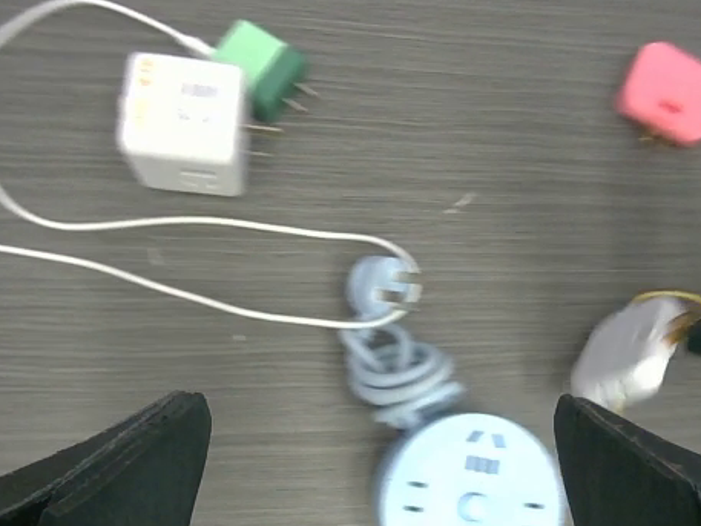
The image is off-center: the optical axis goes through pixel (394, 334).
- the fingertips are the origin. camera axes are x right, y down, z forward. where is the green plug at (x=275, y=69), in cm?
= -6.5, -17.1, 19.6
